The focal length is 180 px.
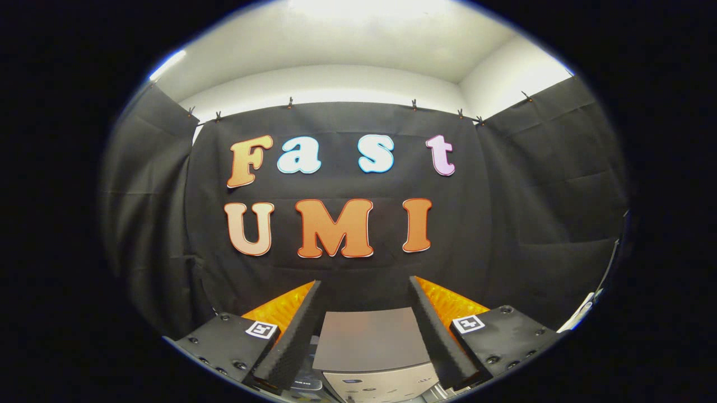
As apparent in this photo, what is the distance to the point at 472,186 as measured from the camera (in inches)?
37.47

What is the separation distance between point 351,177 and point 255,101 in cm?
104.2

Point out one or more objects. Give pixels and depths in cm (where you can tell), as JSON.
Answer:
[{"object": "dark block", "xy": [224, 341]}, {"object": "white wall", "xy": [336, 84], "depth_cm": 101.0}, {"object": "washing machine", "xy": [372, 350]}]

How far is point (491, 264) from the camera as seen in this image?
2.956 ft

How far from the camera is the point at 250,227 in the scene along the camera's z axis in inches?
30.95

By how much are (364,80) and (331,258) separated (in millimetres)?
1401

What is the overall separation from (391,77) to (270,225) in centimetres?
150.1

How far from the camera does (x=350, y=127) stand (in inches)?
35.37

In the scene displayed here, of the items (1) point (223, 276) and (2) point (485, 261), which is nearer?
(1) point (223, 276)

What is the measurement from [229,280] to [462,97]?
7.877 feet

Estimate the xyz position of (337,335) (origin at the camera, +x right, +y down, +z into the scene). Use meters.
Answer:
(-0.079, 0.455, 0.396)

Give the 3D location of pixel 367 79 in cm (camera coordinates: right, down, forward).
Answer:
(2.7, -110.2, 105.4)

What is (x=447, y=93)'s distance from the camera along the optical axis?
3.757 feet

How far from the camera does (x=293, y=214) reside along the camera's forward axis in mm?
816

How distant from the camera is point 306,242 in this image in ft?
2.631

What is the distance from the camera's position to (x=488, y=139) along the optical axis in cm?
96.8
